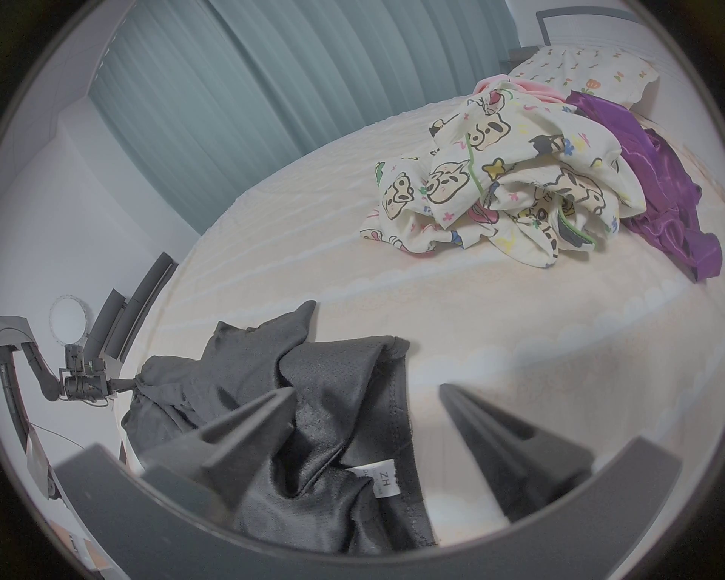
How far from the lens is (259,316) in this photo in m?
0.21

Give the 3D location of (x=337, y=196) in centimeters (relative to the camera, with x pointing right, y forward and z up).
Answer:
(-4.3, 31.7, 16.2)

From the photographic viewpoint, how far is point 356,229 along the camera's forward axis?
0.738 feet

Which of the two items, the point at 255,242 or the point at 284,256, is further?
the point at 255,242

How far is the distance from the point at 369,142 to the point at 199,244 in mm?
930

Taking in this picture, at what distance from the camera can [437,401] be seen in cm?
9.4

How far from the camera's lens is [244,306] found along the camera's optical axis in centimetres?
23.5

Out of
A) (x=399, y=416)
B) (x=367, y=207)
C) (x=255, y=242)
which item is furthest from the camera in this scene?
(x=255, y=242)

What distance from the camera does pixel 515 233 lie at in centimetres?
11.7

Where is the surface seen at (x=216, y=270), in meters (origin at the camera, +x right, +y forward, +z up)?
(-0.340, 0.391, 0.047)

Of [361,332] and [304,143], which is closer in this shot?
[361,332]

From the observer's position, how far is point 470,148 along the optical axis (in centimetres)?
12.5

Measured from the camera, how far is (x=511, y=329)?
98 millimetres

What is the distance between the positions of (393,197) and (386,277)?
68mm

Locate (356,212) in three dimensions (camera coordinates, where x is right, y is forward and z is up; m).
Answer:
(-0.008, 0.252, 0.105)

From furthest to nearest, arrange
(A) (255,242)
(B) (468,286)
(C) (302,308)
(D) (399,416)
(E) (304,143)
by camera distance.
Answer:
(E) (304,143), (A) (255,242), (C) (302,308), (B) (468,286), (D) (399,416)

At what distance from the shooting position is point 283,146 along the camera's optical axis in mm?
1175

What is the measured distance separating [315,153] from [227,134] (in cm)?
102.0

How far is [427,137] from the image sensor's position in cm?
35.1

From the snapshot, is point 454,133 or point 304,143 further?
point 304,143

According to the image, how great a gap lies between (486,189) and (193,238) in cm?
281.0

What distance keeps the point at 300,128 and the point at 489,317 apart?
1.56 m

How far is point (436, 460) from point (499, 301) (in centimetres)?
10.0
